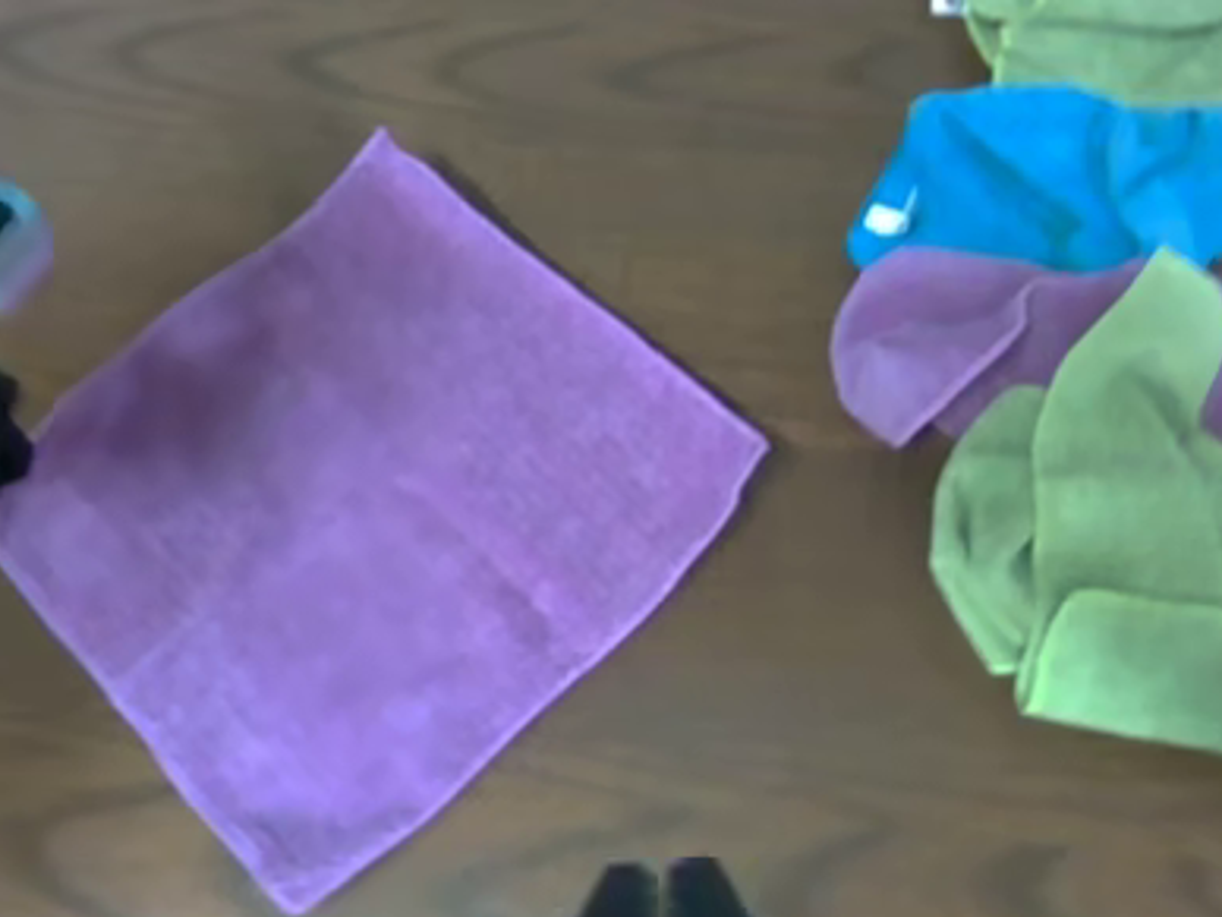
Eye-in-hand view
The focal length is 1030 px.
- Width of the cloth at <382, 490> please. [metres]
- around 0.301 m
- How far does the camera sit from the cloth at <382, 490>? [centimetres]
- around 50.2 cm
